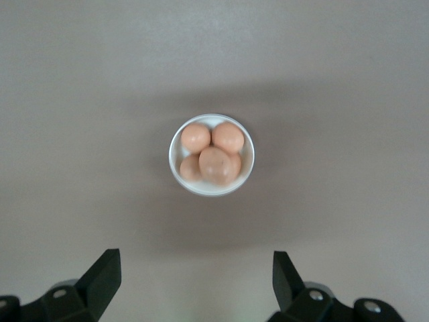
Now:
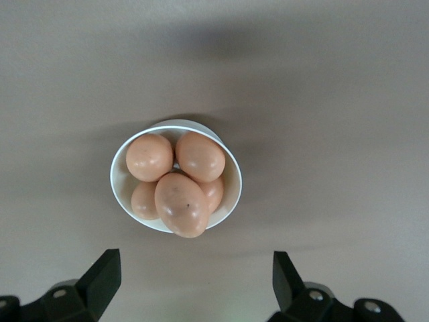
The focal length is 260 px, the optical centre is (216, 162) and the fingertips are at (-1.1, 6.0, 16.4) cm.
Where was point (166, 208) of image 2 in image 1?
[208, 166]
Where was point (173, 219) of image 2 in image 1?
[212, 172]
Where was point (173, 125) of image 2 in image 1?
[214, 115]
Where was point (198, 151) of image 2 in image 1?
[228, 132]
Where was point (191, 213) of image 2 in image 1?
[223, 168]
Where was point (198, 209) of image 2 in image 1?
[227, 166]
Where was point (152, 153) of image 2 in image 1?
[198, 133]
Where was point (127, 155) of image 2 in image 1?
[182, 134]
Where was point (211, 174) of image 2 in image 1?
[235, 147]
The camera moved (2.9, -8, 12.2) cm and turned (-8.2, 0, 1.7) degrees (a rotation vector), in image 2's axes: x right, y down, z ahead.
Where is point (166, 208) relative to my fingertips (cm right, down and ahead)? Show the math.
Same point in image 1: (208, 166)
Lens distortion: small
Without the rotation = (208, 166) rotated by (8.2, 0, -1.7) degrees = (208, 129)
Shift in y = 129 - 208 = -79 px
Pixels from centre = 129 - 162 = -33 px
Depth = (focal length · move down - pixels from centre · move ahead) / shift = (260 · (-8) - (-33) · 12.2) / (-79) = (-2080 - (-402.6)) / (-79) = -1677.4 / (-79) = 21.2 cm
Right of the camera = (x - centre x) · depth / focal length = (166 - 216) · 21.2 / 260 = -4.1 cm
Down from the camera = (y - centre y) · depth / focal length = (208 - 162) · 21.2 / 260 = 3.8 cm
Offset = (right, down, depth) - fingertips = (-4.1, 3.8, 21.2) - (-1.1, 6.0, 16.4) = (-3.0, -2.2, 4.8) cm
Between the fingers? no
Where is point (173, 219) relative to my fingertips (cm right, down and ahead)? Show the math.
Same point in image 1: (212, 172)
Lens distortion: small
Without the rotation = (212, 172) rotated by (8.2, 0, -1.7) degrees = (212, 135)
Shift in y = 135 - 219 = -84 px
Pixels from centre = 135 - 162 = -27 px
Depth = (focal length · move down - pixels from centre · move ahead) / shift = (260 · (-8) - (-27) · 12.2) / (-84) = (-2080 - (-329.4)) / (-84) = -1750.6 / (-84) = 20.8 cm
Right of the camera = (x - centre x) · depth / focal length = (173 - 216) · 20.8 / 260 = -3.4 cm
Down from the camera = (y - centre y) · depth / focal length = (219 - 162) · 20.8 / 260 = 4.6 cm
Offset = (right, down, depth) - fingertips = (-3.4, 4.6, 20.8) - (-1.1, 6.0, 16.4) = (-2.3, -1.4, 4.4) cm
Between the fingers? no
